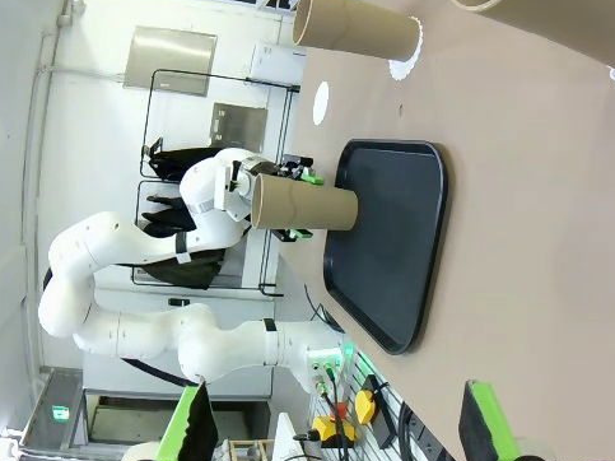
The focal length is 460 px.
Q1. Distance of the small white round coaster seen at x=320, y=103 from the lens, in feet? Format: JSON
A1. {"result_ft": 3.2}

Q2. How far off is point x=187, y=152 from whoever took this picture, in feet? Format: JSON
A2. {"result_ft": 13.0}

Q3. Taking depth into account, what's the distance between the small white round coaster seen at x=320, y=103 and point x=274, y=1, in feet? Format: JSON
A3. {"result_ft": 10.0}

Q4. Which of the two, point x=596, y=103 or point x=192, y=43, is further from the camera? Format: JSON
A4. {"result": "point x=192, y=43"}

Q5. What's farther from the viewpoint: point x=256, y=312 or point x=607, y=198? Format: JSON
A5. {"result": "point x=256, y=312"}

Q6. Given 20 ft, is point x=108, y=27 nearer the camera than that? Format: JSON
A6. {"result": true}

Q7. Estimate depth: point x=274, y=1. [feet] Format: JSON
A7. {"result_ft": 11.6}

